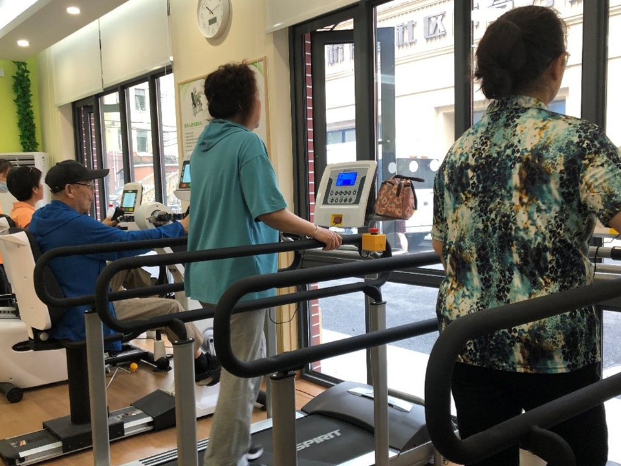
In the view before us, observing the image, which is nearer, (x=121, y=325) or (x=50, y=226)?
(x=121, y=325)

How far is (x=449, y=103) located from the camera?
128 inches

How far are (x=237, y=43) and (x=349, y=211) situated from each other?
7.16 feet

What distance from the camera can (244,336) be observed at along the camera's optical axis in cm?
214

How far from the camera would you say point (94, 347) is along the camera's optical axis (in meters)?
2.22

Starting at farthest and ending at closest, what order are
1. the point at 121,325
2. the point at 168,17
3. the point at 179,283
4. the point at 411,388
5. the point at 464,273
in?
the point at 168,17 → the point at 411,388 → the point at 179,283 → the point at 121,325 → the point at 464,273

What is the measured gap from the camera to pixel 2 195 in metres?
7.30

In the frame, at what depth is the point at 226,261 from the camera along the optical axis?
7.06ft

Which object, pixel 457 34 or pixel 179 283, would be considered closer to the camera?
pixel 179 283

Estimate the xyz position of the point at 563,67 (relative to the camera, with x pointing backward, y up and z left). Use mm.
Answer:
(-1196, 329, -502)

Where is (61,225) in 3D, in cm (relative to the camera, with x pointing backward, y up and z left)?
(-296, 4, 127)

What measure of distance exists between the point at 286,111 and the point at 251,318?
2226 mm

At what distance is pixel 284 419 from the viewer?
53.4 inches

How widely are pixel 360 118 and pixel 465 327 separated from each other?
2.88m

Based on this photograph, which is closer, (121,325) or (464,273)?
(464,273)

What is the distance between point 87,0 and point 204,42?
4.69 ft

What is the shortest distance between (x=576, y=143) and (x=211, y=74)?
1511mm

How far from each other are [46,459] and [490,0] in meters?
3.18

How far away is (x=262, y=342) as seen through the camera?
222 cm

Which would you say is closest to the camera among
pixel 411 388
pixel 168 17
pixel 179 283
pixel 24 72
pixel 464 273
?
pixel 464 273

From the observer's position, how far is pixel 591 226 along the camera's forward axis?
1.16 m

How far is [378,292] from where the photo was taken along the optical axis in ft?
7.03

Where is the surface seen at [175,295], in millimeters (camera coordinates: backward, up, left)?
(-3912, -417, 902)
